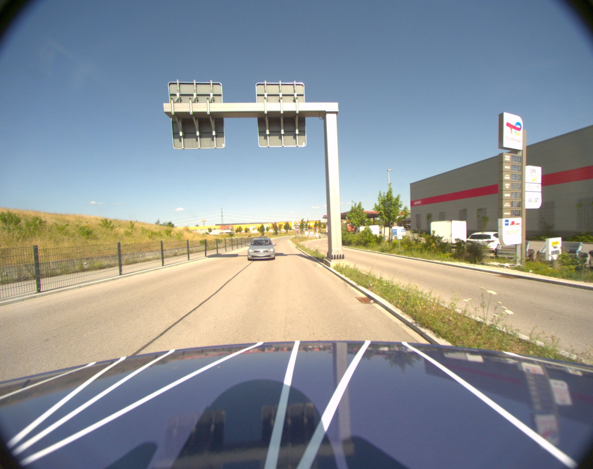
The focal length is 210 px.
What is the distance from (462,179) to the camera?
26715 millimetres

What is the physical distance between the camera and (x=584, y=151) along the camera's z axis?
16304mm

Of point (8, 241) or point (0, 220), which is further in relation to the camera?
point (0, 220)

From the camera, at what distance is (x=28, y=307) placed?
17.5 ft

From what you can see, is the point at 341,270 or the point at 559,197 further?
the point at 559,197

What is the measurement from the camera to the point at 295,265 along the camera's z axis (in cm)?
1152

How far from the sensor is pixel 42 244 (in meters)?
12.9

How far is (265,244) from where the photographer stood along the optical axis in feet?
49.0

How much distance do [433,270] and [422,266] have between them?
112 centimetres

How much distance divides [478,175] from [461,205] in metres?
3.98

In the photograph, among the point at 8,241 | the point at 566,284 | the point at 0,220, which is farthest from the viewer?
the point at 0,220

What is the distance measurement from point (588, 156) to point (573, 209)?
4.10 metres

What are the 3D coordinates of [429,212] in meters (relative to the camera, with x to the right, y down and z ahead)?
(20.64, -3.73, 32.62)

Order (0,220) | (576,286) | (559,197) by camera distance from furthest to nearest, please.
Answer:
1. (559,197)
2. (0,220)
3. (576,286)

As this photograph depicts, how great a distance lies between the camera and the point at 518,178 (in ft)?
29.3

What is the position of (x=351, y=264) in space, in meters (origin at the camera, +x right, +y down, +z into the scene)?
(2.92, 1.52, 11.34)

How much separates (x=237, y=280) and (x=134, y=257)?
11.8 meters

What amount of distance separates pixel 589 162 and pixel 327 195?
22426 millimetres

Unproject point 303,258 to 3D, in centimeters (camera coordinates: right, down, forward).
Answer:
(39, 156, 1507)

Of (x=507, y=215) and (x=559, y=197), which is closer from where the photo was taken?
(x=507, y=215)

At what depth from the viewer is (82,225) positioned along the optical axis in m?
22.7

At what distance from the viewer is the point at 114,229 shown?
23729 mm

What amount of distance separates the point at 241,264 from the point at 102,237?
1706 cm
